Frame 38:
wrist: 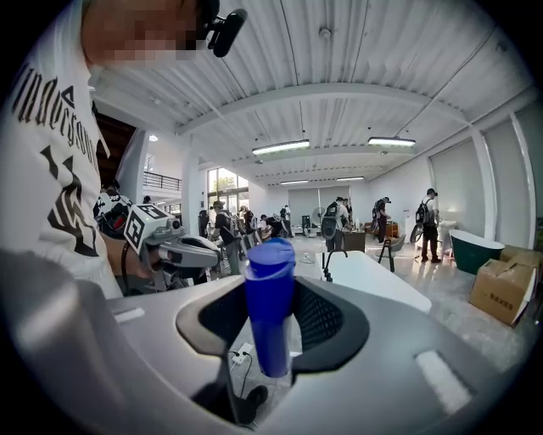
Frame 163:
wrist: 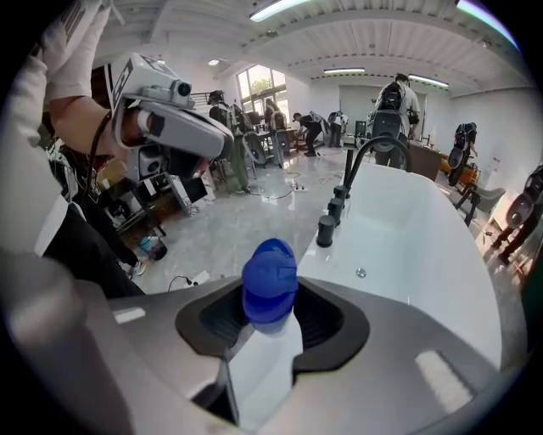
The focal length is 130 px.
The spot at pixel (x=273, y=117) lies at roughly 7 feet from the camera.
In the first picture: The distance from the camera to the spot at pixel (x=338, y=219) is 8 feet.
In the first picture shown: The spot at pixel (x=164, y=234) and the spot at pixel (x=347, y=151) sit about 13 feet from each other.
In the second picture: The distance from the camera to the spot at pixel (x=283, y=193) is 6 feet.
